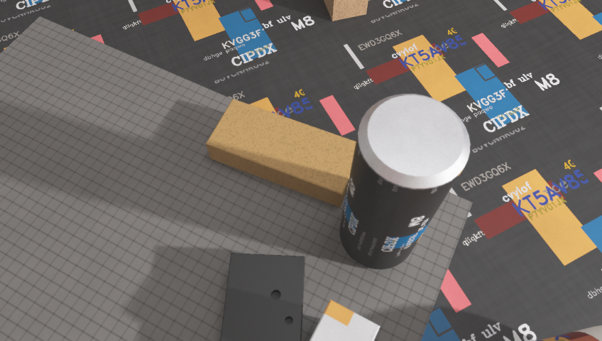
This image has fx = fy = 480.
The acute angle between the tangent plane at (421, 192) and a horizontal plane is 89°.
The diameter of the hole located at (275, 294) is 0.006 m.
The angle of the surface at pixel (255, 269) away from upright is 90°.
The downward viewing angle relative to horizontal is 62°.
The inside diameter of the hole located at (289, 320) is 0.005 m.
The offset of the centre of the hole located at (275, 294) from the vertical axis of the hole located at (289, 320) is 0.018 m.
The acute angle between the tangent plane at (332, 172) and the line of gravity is 90°.
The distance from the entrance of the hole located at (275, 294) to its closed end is 0.006 m.
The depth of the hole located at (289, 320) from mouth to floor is 0.006 m.
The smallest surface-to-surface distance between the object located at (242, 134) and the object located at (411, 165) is 0.006 m.
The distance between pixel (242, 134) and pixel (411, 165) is 0.169 m.
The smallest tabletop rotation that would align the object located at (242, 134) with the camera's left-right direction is 23°.
